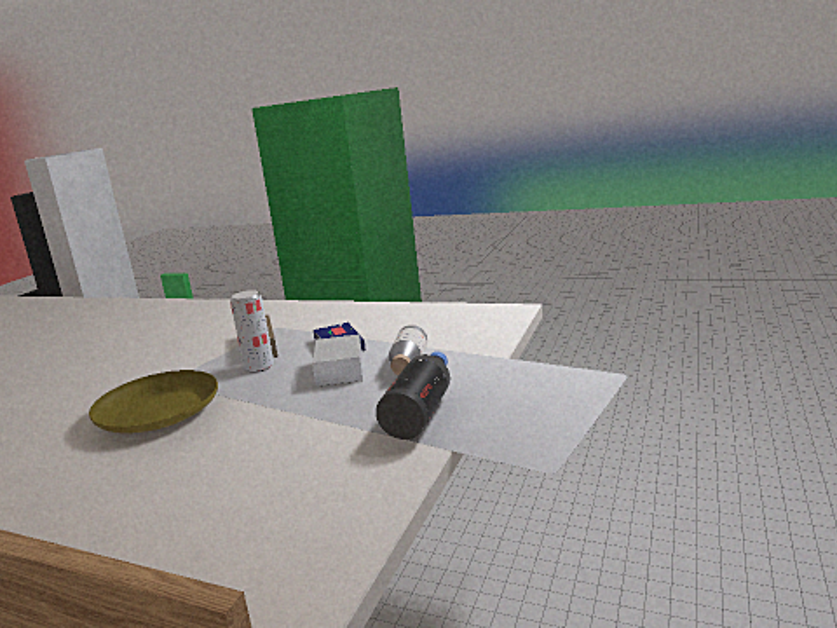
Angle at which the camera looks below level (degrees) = 19 degrees
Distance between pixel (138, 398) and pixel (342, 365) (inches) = 13.6 inches
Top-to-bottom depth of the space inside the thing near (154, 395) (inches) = 1.0 inches
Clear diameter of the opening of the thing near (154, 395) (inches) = 7.6 inches
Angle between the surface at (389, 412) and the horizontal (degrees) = 90 degrees
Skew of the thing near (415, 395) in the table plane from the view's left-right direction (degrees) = 73 degrees
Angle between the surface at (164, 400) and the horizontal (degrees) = 1 degree
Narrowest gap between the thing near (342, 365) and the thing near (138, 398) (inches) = 6.0 inches
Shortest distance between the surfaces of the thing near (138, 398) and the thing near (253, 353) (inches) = 2.8 inches
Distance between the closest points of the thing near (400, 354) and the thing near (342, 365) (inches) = 1.7 inches
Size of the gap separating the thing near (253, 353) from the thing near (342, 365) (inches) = 3.2 inches
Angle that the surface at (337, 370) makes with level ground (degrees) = 89 degrees
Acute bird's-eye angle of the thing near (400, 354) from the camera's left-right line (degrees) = 81 degrees
